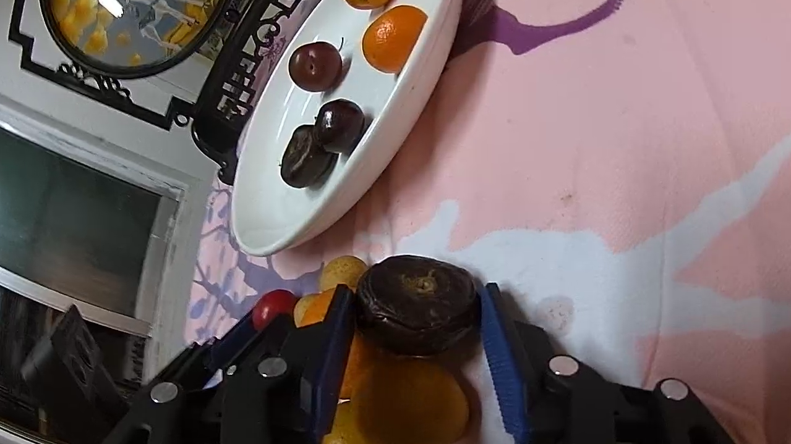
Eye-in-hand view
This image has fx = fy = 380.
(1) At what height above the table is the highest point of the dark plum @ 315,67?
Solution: It reaches 0.044 metres.
